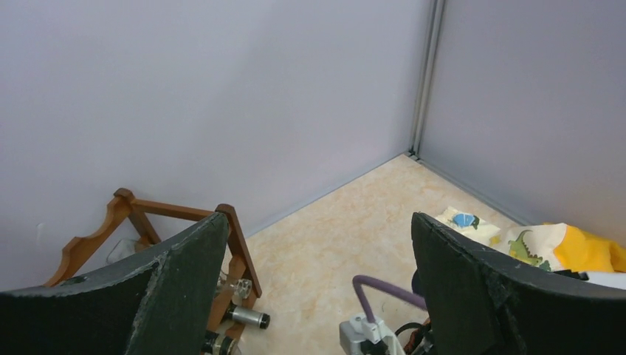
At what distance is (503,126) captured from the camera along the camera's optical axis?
0.800 metres

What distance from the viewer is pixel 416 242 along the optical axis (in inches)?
5.52

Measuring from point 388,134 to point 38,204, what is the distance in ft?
2.726

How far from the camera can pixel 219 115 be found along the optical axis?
0.624 m

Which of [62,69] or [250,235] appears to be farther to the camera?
[250,235]

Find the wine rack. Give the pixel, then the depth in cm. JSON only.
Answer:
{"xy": [133, 214], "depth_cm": 58.7}

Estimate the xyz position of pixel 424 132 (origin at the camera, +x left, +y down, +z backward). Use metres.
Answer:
(-0.342, -0.145, -1.030)

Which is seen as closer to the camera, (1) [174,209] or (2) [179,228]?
(1) [174,209]

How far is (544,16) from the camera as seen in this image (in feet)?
2.081

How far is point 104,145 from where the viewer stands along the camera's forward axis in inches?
20.83

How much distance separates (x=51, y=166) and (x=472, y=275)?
0.621 m

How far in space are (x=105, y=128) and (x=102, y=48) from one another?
0.412 feet

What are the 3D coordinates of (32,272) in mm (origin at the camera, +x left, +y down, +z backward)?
(507, 168, -559)

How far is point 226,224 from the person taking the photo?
0.148m

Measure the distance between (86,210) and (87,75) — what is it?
0.790 ft

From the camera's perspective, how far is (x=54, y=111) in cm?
46.7

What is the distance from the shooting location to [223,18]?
540 mm

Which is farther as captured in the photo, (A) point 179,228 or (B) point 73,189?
(A) point 179,228
